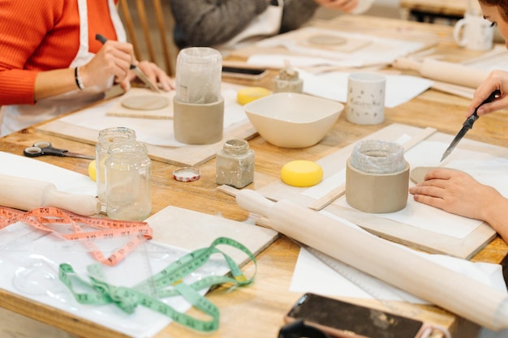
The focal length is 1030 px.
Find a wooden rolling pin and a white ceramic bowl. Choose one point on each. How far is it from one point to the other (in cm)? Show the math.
Wooden rolling pin: at (444, 71), depth ~ 247.6 cm
White ceramic bowl: at (293, 118), depth ~ 211.5 cm
Gap across the image ~ 40.0 cm
Depth gap = 247.6 - 211.5 = 36.1 cm
Total distance = sqrt(gap across the image**2 + depth gap**2) = sqrt(40.0**2 + 36.1**2) = 53.9 cm
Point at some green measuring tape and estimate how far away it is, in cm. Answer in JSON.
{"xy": [162, 286], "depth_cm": 152.9}
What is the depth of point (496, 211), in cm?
170.0
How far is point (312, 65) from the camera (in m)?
2.626
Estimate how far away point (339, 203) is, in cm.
178.6
